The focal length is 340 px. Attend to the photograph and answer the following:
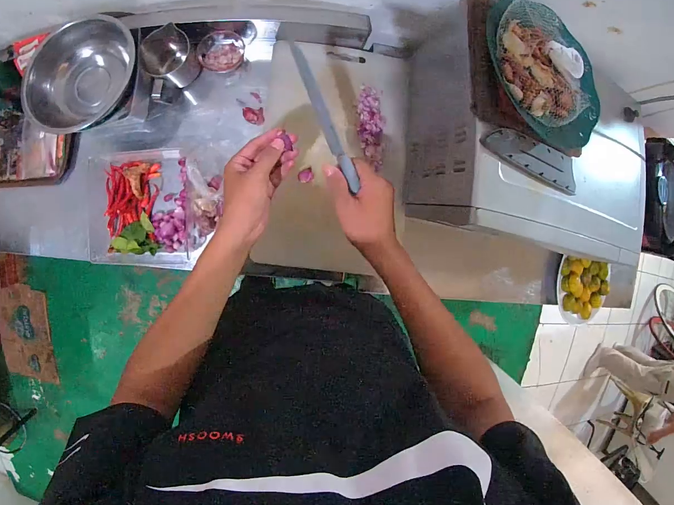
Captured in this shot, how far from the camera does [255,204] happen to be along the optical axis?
40.1cm

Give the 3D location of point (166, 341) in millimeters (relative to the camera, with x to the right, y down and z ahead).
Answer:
(-192, 103, 348)

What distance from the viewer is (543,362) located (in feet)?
5.939

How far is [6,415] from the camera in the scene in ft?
3.734

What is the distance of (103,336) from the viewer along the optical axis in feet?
4.332

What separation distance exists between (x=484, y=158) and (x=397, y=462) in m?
0.350

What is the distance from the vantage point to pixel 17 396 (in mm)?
1204

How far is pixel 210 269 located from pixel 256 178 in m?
0.122

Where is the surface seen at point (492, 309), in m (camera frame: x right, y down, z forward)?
(0.776, 0.263, 1.552)

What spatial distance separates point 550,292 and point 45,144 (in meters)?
1.251

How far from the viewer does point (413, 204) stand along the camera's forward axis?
1.975 ft

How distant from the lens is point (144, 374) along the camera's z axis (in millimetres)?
328

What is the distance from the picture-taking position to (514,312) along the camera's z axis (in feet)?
5.257

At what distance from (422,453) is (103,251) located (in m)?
0.631

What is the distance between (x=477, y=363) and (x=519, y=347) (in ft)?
5.232

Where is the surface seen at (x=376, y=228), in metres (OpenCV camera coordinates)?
(0.049, -0.030, 0.421)

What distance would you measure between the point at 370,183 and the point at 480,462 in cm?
33.0

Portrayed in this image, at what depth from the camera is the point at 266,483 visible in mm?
177
